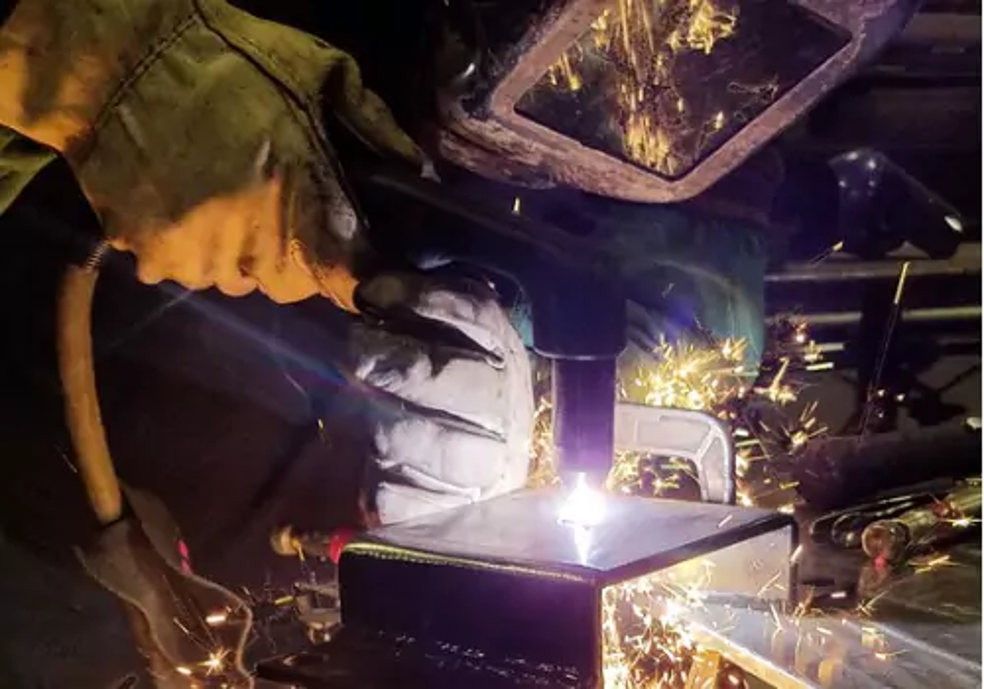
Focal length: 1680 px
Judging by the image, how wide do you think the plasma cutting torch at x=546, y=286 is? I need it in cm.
4 cm

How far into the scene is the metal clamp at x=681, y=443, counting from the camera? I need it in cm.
87 cm

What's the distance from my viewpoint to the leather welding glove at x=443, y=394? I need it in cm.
94 cm

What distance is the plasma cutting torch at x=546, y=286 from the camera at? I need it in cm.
74 cm

